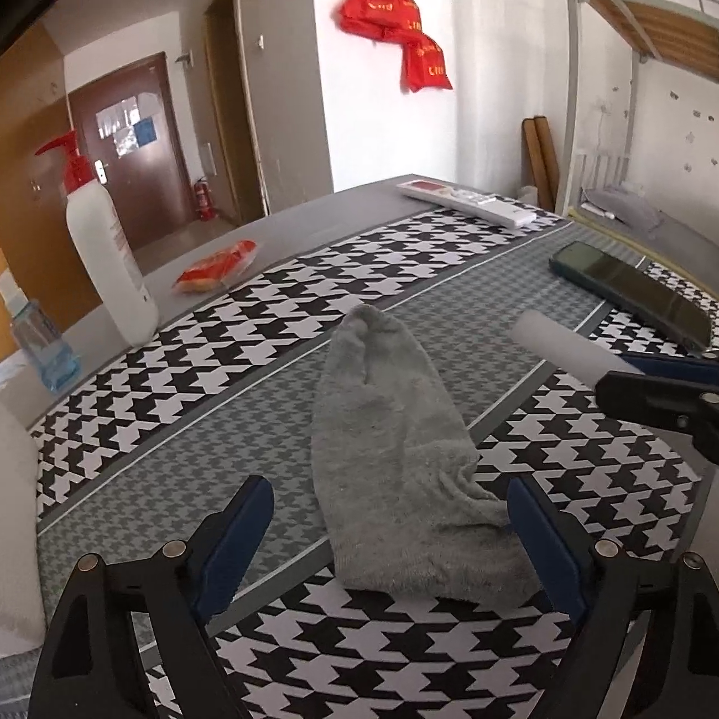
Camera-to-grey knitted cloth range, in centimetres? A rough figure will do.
Around 12cm

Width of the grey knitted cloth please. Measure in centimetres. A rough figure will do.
Around 7cm

